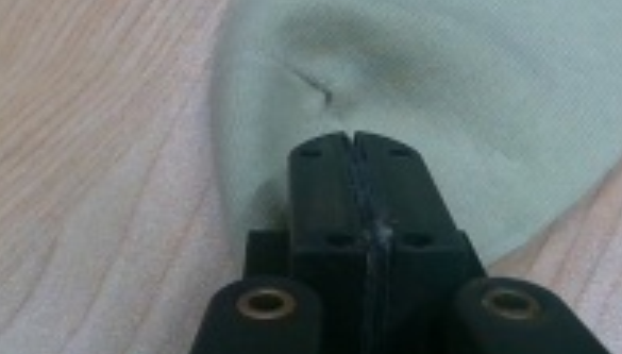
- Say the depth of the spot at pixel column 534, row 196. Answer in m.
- Approximately 0.105 m.
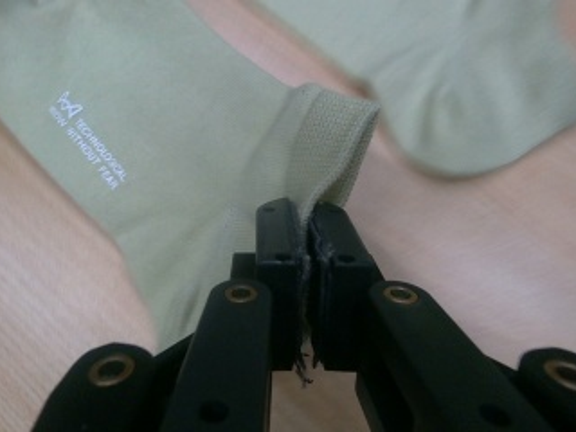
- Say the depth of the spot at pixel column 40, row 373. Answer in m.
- Approximately 0.115 m.
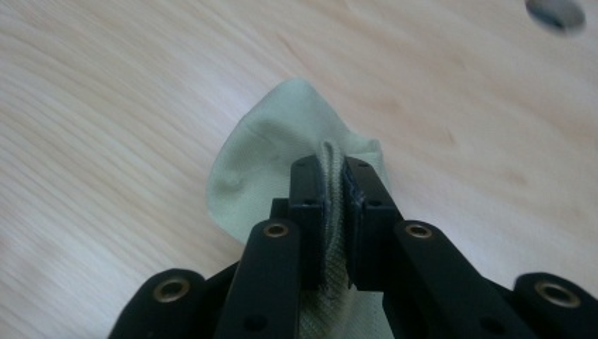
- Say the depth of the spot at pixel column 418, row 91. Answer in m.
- Approximately 0.211 m.
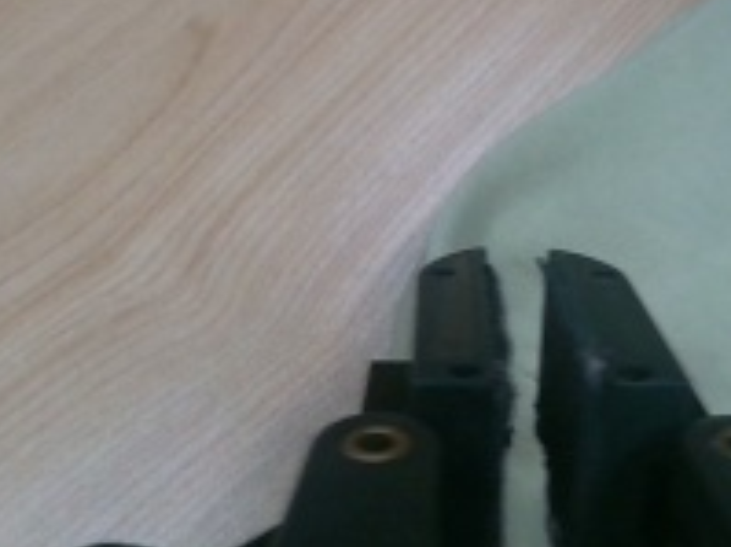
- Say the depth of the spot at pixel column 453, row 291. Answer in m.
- Approximately 0.103 m.
